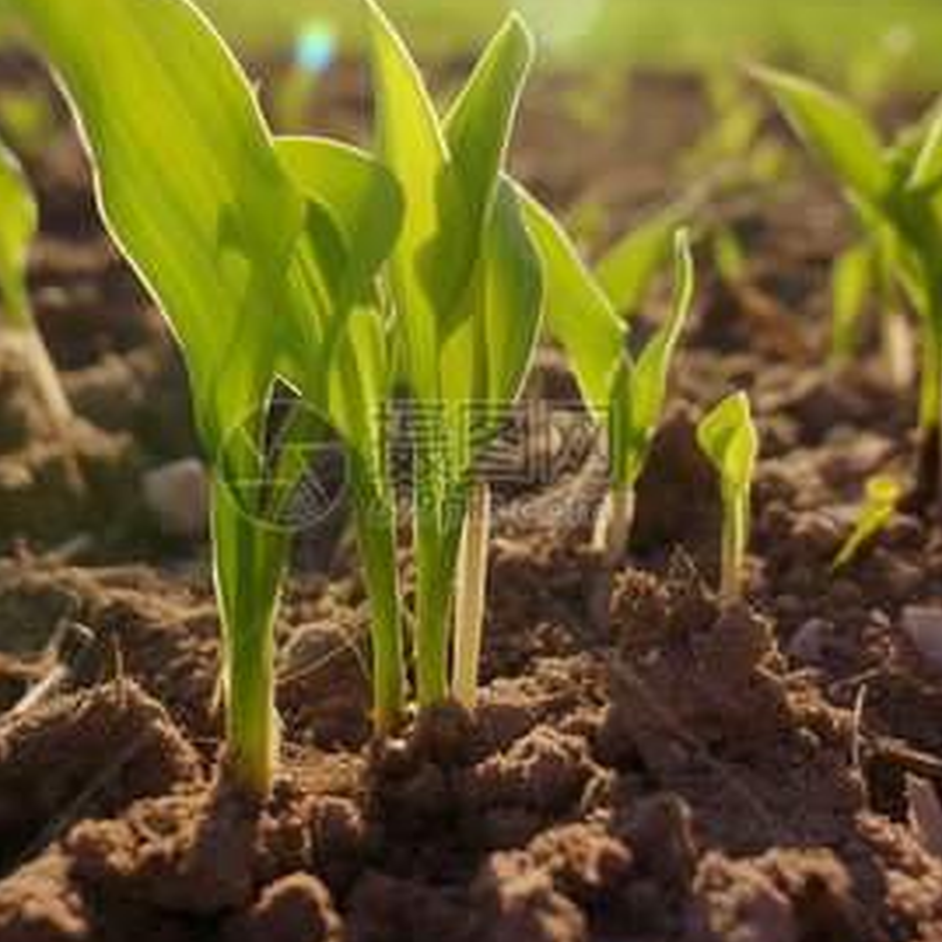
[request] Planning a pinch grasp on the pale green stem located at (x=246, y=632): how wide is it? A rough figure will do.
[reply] about 7 mm
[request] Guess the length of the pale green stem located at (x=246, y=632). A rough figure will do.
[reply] about 48 mm
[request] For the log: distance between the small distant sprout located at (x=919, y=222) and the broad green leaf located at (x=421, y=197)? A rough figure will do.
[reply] about 158 mm
